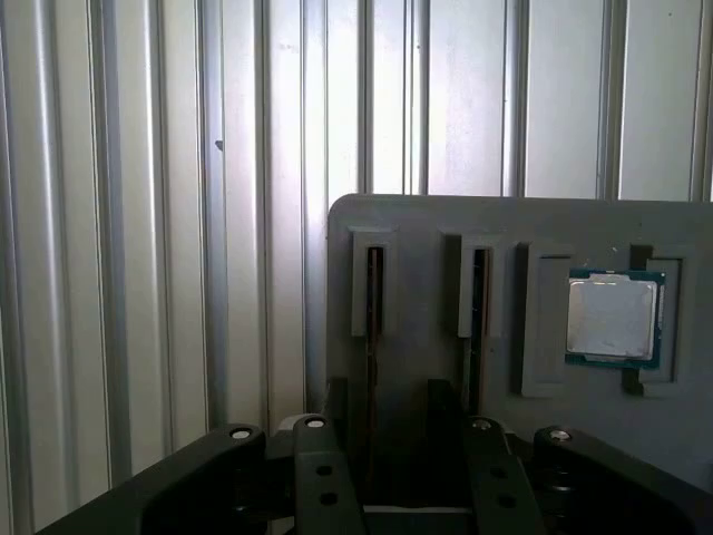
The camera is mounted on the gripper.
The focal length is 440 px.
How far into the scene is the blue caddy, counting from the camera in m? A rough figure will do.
Not in the image
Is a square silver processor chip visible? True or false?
True
